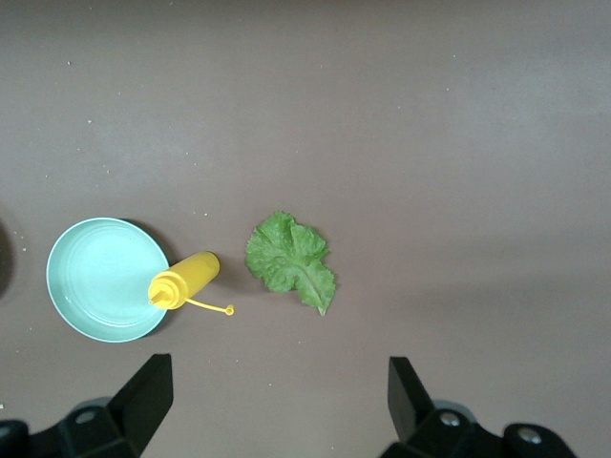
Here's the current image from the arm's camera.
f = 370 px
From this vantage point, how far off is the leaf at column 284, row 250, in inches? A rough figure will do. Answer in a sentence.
The leaf at column 284, row 250 lies at roughly 22 in from the camera.

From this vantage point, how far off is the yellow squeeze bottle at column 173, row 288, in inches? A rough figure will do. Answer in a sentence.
The yellow squeeze bottle at column 173, row 288 lies at roughly 17 in from the camera.

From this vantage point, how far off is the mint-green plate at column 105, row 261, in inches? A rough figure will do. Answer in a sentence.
The mint-green plate at column 105, row 261 lies at roughly 23 in from the camera.

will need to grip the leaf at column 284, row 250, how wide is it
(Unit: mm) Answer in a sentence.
Measured across, the leaf at column 284, row 250 comes to 142 mm.

